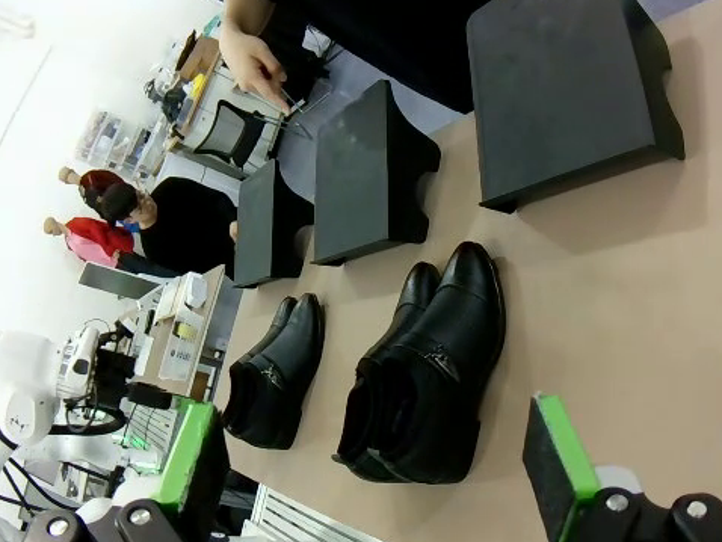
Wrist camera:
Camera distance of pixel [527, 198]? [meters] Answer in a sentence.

It's about 0.57 m away.

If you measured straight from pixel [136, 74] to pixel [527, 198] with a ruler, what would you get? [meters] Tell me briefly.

About 6.47 m.

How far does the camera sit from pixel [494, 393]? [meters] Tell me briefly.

Looks like 0.55 m.

